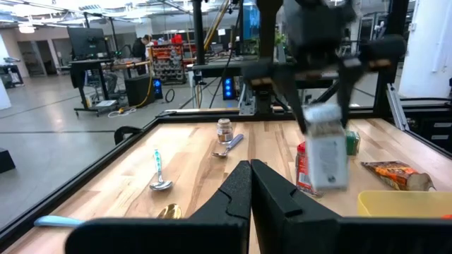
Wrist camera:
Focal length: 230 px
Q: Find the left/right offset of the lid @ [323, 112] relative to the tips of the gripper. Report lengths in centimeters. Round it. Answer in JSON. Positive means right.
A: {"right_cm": 10}
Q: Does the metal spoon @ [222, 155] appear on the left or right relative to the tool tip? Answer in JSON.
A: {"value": "left"}
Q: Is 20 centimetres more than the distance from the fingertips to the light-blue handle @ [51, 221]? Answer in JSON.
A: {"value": false}
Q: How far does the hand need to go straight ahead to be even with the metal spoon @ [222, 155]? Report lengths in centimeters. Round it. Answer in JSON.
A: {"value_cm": 37}
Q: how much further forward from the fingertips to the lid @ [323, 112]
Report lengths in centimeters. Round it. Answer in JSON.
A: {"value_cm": 16}
